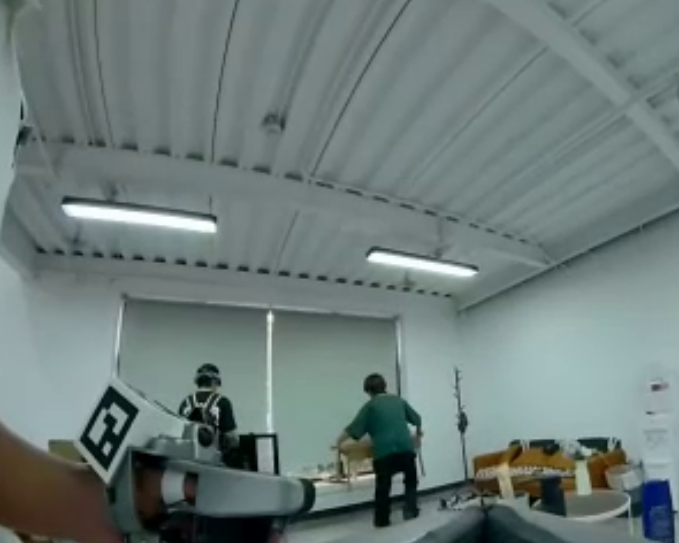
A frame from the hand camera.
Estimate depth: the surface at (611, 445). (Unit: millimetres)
Close to 2402 millimetres.
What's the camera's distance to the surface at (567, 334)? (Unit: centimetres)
Estimated at 324.2 centimetres.
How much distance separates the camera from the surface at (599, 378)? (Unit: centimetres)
That's 272.8 centimetres.
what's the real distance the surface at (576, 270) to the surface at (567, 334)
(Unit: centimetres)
I get 76.8 centimetres.
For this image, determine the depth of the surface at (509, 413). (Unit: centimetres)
It's roughly 387.6 centimetres from the lens.
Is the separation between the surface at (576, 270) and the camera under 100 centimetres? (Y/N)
N
